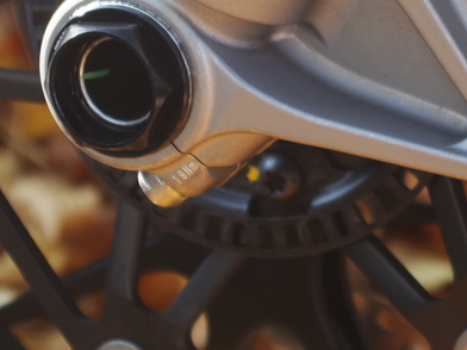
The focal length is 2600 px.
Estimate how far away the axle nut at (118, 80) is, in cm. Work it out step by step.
Opposite edges: (118, 6), (118, 155)
Physical size ≈ 3.5 cm
Size in pixels = 155 - 6 = 149 px
Depth = focal length * physical size / size in pixels = 2600 * 3.5 / 149 = 61.1 cm
